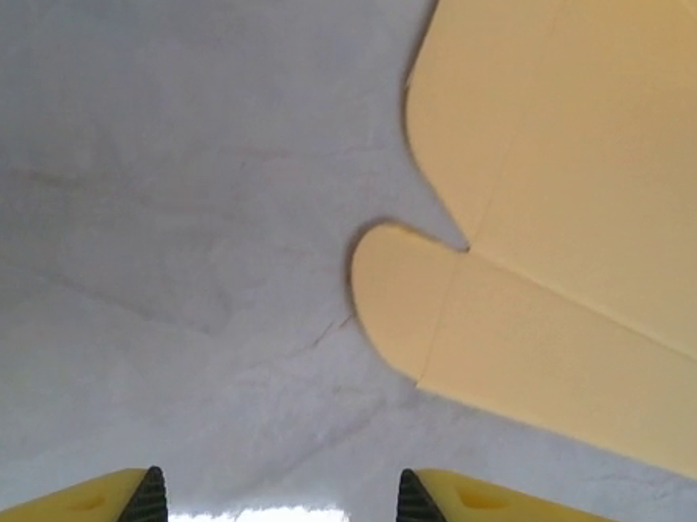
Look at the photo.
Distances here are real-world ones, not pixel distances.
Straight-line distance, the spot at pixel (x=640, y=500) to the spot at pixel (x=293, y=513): 5.5 inches.
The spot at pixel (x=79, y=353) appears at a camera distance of 5.0 inches.
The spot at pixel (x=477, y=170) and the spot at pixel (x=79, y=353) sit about 4.5 inches from each other.
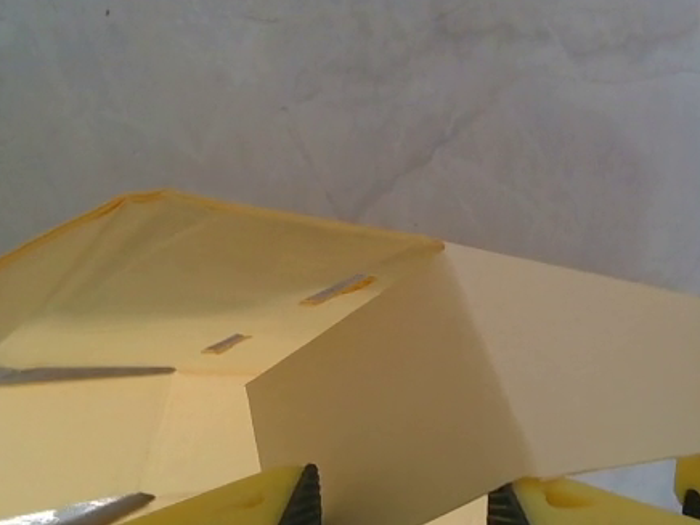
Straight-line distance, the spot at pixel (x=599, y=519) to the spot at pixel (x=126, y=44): 5.7 inches.
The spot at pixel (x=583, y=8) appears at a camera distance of 9.2 inches.
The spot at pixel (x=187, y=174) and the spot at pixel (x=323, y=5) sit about 2.4 inches from each other.
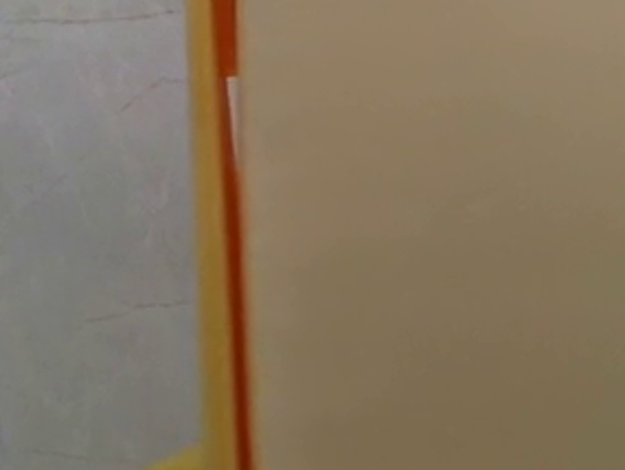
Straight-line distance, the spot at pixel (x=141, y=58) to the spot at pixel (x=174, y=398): 2.5 inches.
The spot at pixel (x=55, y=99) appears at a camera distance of 6.0 inches.
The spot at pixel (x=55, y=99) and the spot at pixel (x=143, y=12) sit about 0.9 inches from each other.
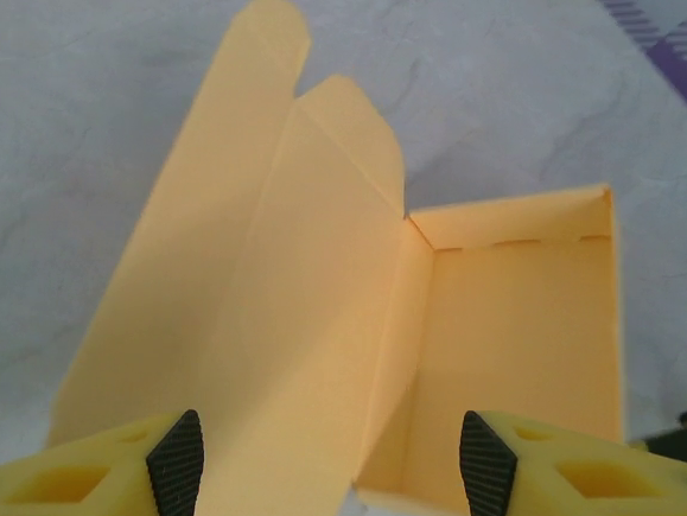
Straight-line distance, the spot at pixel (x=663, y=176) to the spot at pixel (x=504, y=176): 6.2 inches.
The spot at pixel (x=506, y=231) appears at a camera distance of 10.5 inches.
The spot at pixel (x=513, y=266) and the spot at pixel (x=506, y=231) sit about 0.8 inches from each other.
